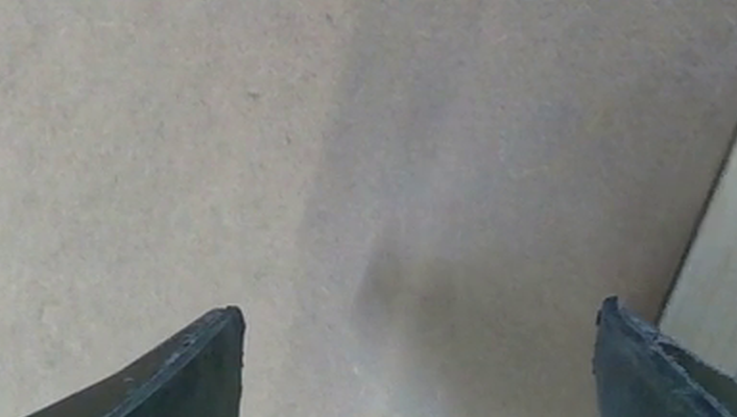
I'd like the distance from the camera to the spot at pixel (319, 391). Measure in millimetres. Around 187mm.
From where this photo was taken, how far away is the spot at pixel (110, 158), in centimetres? That's 20.7cm.
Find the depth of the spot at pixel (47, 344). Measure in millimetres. Estimated at 222mm.
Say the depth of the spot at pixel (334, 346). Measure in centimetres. I'd estimate 18.4cm.
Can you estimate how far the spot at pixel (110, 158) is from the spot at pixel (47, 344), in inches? About 2.1in apart.
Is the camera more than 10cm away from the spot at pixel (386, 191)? yes
